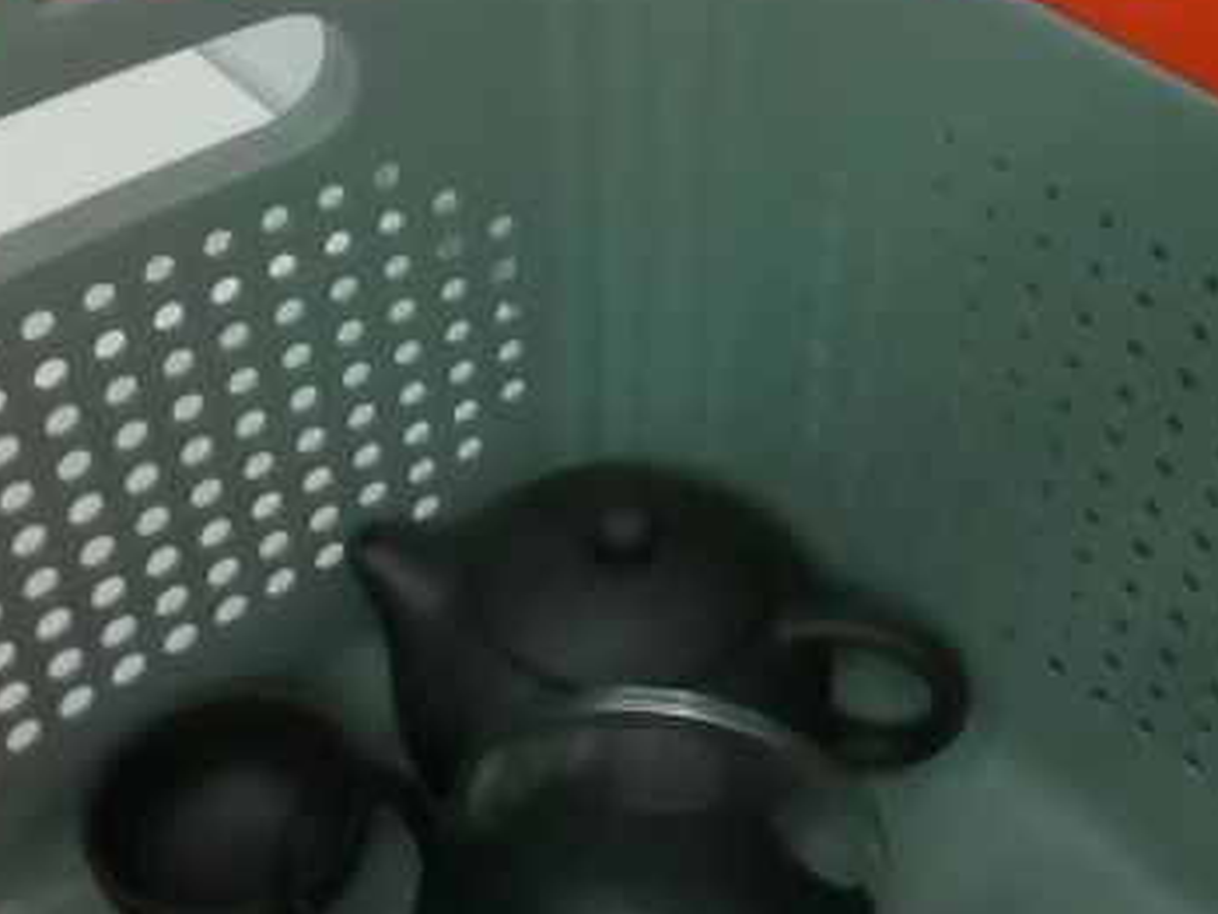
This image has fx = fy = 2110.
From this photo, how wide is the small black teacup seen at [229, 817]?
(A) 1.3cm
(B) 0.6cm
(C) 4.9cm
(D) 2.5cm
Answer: (C) 4.9cm
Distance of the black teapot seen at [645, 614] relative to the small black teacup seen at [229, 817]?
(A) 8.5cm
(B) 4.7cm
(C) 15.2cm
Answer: (A) 8.5cm
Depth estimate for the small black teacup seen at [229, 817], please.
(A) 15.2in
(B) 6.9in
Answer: (A) 15.2in
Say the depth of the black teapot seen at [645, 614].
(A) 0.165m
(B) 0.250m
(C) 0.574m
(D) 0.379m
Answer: (D) 0.379m
